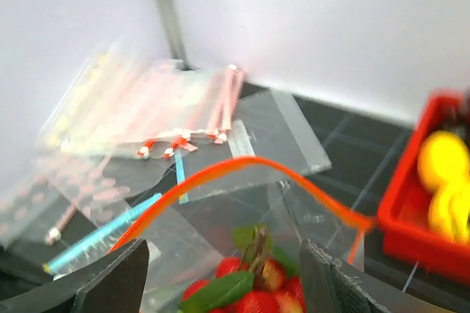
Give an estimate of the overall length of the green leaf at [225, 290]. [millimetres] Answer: 70
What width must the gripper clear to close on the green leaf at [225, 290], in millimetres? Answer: 23
